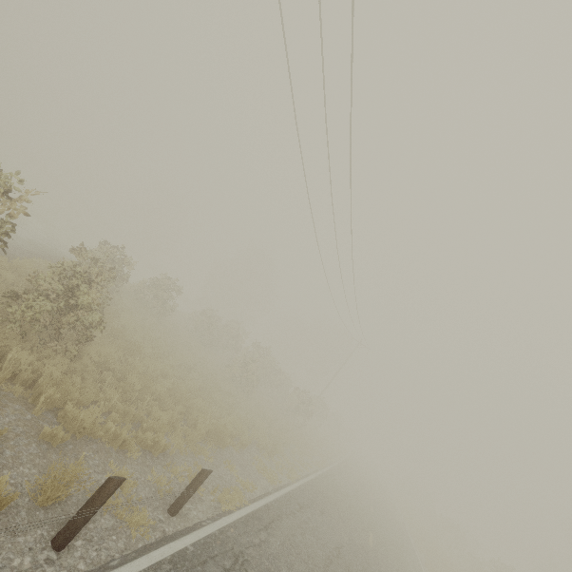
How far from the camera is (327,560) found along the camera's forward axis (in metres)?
8.67

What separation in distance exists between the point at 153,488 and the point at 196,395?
6.51 metres

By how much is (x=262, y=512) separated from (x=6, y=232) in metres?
9.13

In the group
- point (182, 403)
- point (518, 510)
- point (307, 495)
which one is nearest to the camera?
point (182, 403)

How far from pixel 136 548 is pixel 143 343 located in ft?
32.5

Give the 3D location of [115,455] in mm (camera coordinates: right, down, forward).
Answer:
(-3436, 3435, 6165)

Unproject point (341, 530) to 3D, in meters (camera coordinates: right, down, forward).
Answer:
(2.18, 9.61, 11.82)

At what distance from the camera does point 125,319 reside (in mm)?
14086

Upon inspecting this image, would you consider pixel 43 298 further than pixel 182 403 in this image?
No

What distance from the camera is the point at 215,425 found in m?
10.8

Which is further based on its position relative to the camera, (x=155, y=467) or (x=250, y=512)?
(x=250, y=512)

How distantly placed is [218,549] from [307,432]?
2396 centimetres

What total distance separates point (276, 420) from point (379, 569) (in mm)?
10665

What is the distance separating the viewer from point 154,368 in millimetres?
11594

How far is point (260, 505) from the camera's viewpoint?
8735mm

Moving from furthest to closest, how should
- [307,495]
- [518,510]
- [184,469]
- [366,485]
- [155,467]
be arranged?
1. [518,510]
2. [366,485]
3. [307,495]
4. [184,469]
5. [155,467]

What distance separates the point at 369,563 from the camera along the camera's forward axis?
1094 cm

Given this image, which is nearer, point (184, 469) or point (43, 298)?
point (43, 298)

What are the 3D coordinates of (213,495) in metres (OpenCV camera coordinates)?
(-1.80, 5.22, 7.55)

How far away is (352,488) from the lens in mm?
21423
